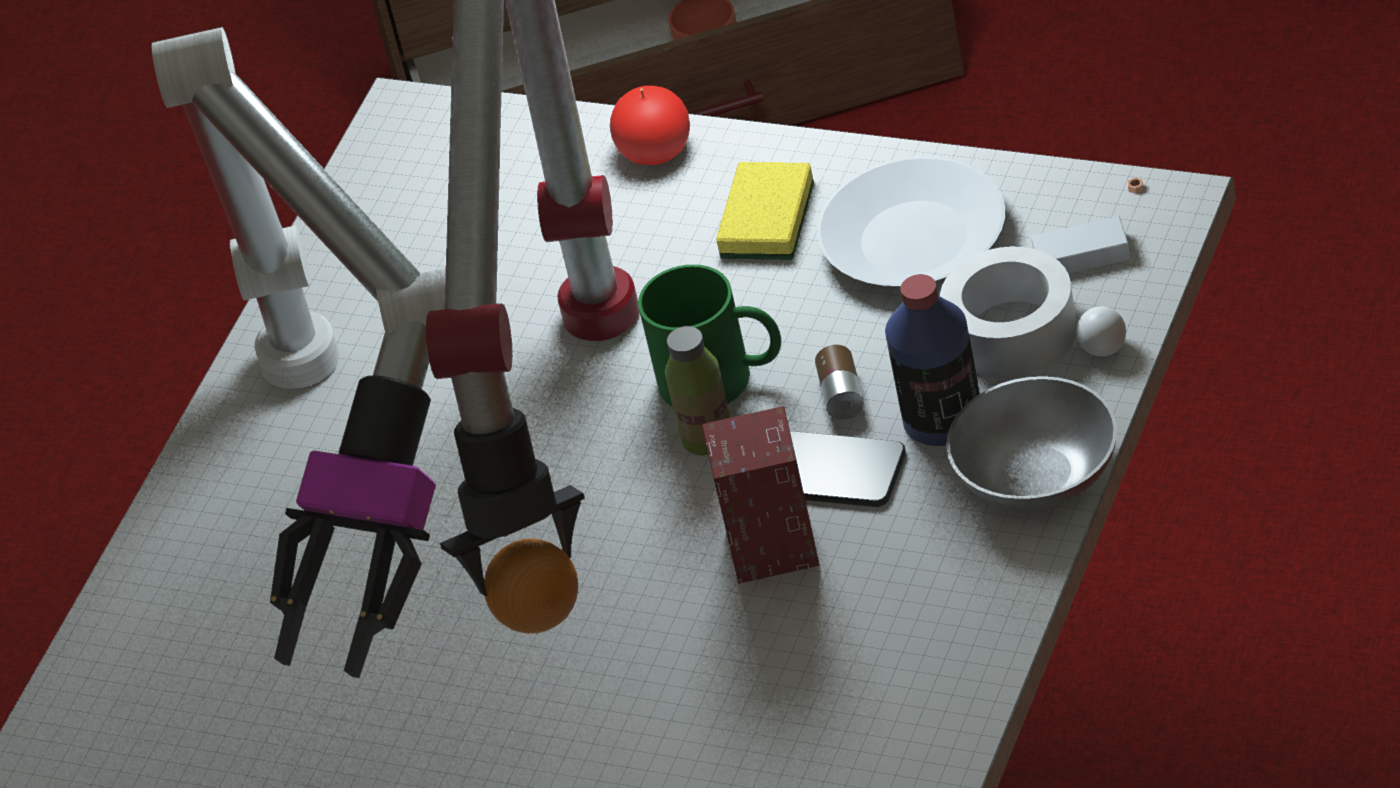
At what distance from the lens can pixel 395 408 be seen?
4175 mm

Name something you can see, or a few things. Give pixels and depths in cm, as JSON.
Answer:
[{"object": "box", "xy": [760, 494], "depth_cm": 424.8}, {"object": "mug", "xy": [707, 313], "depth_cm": 449.5}]

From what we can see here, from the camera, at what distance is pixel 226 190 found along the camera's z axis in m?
4.366

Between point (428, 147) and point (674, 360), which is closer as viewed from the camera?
point (674, 360)

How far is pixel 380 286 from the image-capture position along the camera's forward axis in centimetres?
421.1

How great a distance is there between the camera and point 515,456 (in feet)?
13.056

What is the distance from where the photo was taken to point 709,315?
14.753 ft

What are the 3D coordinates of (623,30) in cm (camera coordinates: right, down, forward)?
(-8.7, -41.3, 586.3)

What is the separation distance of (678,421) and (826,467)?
13.6cm

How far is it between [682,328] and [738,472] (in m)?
0.196

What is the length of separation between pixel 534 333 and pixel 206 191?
133.2 centimetres

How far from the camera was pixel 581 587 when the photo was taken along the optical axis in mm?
4344

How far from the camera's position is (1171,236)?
14.863 feet

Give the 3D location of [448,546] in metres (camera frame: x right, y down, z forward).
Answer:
(-0.195, 0.118, 4.005)

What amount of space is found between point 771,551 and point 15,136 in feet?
6.293

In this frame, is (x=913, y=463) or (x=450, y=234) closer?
(x=450, y=234)

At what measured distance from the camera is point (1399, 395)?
5288 mm

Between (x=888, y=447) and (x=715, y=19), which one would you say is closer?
(x=888, y=447)
